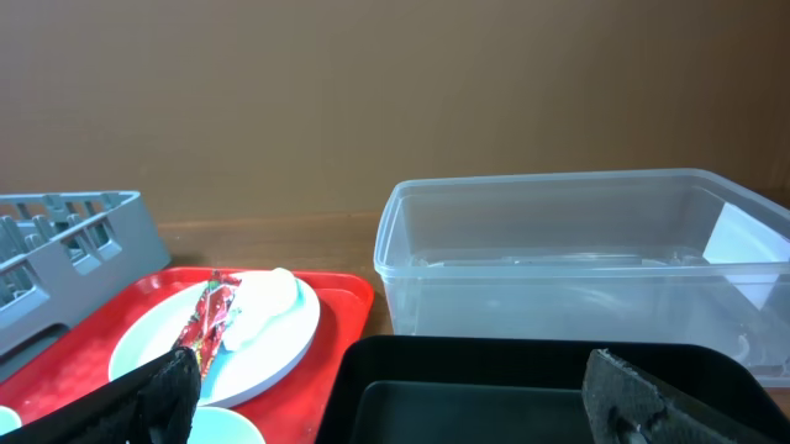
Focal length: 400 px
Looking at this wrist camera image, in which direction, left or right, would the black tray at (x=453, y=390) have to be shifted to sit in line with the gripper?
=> left
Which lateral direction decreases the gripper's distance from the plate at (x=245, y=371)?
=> left
